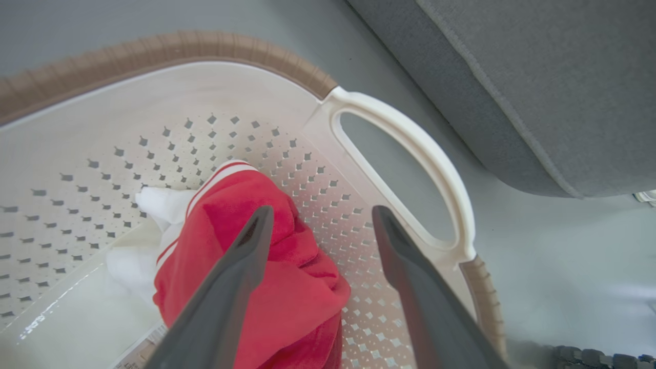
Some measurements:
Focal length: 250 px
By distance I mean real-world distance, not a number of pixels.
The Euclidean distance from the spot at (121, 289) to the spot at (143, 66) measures 16.2 cm.
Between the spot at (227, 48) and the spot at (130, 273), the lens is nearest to the spot at (227, 48).
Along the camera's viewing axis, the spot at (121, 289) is 16.8 cm out.
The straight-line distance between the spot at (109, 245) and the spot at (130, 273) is 2.5 cm.
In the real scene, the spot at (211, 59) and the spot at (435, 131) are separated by 32.6 cm, point to point.
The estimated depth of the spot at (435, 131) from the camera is 35.4 cm.
